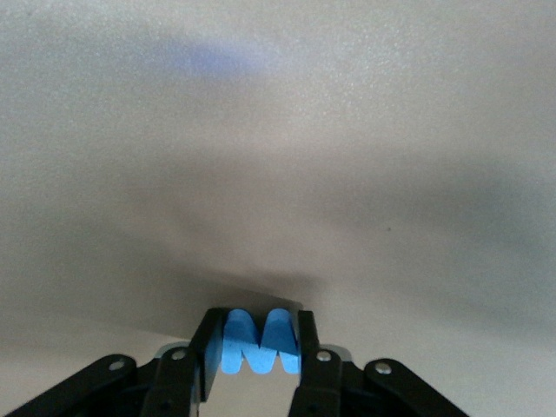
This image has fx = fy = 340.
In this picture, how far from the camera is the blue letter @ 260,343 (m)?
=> Approx. 0.146 m
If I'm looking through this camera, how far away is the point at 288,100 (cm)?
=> Approx. 12.5 cm
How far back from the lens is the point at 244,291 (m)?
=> Approx. 0.153 m
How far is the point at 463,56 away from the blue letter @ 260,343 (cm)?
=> Approx. 14.1 cm
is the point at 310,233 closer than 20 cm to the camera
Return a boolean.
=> True
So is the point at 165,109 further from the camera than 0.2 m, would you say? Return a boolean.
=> False
